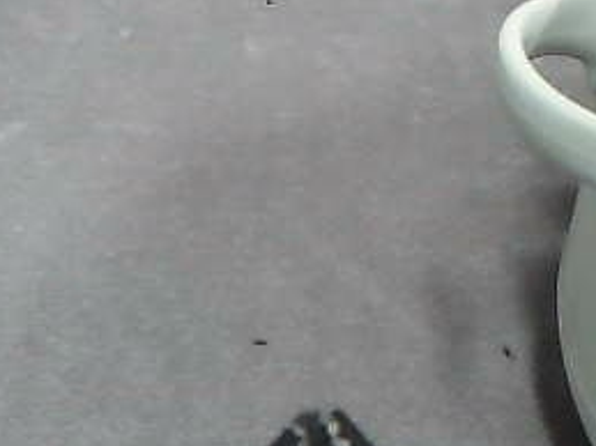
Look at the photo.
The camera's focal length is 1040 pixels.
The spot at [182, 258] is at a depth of 33.8 cm.
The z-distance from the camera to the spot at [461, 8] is 49.9 cm.
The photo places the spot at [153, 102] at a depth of 41.9 cm.
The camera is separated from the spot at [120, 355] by 30.1 cm.
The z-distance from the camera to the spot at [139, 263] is 33.5 cm.
